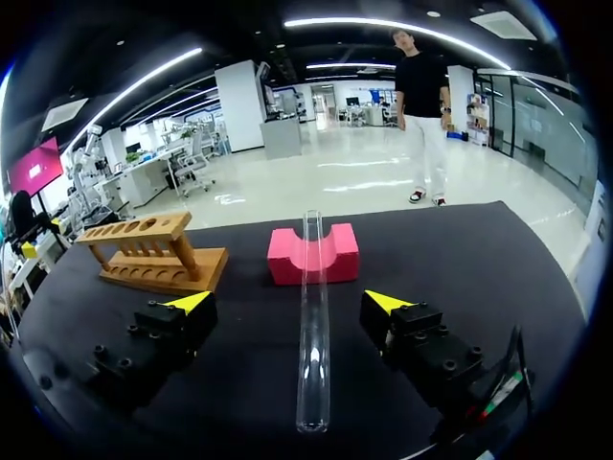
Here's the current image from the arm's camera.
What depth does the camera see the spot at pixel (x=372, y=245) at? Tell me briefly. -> The depth of the spot at pixel (x=372, y=245) is 22 centimeters.
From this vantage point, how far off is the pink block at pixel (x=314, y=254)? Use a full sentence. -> From where the picture was taken, the pink block at pixel (x=314, y=254) is about 19 centimeters away.
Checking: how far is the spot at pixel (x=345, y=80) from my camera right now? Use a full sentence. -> The scene depth at the spot at pixel (x=345, y=80) is 502 centimeters.
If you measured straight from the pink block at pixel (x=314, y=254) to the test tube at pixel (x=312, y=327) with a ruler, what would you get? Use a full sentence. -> The estimated distance from the test tube at pixel (x=312, y=327) to the pink block at pixel (x=314, y=254) is 7 centimeters.
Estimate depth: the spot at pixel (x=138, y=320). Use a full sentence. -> Seen from the camera, the spot at pixel (x=138, y=320) lies at a depth of 6 centimeters.
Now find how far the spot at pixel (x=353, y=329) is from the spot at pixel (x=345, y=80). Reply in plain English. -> Straight-line distance, the spot at pixel (x=345, y=80) to the spot at pixel (x=353, y=329): 682 centimeters.
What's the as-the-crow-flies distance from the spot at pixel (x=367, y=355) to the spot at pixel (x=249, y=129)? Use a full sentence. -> Going straight from the spot at pixel (x=367, y=355) to the spot at pixel (x=249, y=129) covers 507 centimeters.
